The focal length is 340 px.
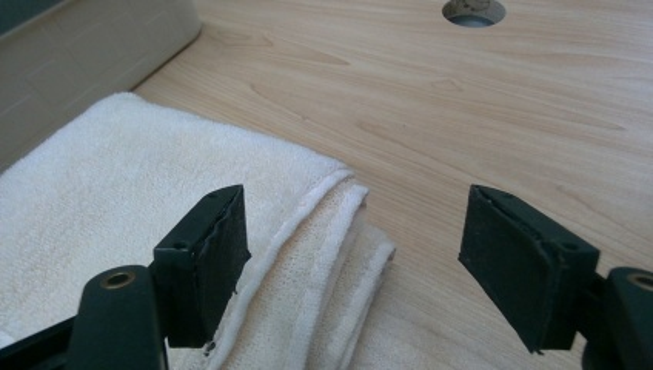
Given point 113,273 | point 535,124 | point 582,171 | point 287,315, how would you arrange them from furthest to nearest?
point 535,124, point 582,171, point 287,315, point 113,273

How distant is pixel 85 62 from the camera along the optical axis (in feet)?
0.723

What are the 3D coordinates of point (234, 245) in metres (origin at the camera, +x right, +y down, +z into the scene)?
(-0.023, 0.015, 0.084)

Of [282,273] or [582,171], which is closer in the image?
[282,273]

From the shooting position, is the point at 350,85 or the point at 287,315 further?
the point at 350,85

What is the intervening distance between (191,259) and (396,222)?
12.4 centimetres

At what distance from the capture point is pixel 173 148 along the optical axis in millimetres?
139

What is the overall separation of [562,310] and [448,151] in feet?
0.453

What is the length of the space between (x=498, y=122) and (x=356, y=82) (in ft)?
0.316

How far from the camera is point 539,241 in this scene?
67mm

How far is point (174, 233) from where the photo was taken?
68 mm

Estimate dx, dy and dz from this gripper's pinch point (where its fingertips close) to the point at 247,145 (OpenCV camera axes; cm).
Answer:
(-4.1, -2.3, 2.6)

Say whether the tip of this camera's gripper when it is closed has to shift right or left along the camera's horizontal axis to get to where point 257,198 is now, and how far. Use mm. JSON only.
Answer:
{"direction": "left", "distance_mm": 34}

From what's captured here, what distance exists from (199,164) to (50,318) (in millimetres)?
71

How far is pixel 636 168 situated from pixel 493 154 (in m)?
0.069

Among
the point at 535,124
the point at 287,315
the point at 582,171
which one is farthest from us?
the point at 535,124

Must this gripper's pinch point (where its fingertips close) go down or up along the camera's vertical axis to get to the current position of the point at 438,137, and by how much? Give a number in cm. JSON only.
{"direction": "up", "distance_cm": 3.4}

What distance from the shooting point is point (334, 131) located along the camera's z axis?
21.1 cm

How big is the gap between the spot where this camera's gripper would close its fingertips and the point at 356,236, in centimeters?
2.7

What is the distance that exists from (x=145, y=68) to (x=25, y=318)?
20.6cm

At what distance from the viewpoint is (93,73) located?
227 millimetres

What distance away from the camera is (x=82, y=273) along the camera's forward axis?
11.8 cm

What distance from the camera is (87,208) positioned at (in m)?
0.129

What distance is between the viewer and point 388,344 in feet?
0.455

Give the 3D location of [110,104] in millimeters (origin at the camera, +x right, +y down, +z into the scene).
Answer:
(-103, -39, 159)

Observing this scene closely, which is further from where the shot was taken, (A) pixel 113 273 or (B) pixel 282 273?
(B) pixel 282 273

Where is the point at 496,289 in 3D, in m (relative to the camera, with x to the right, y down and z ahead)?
(0.040, 0.024, 0.078)
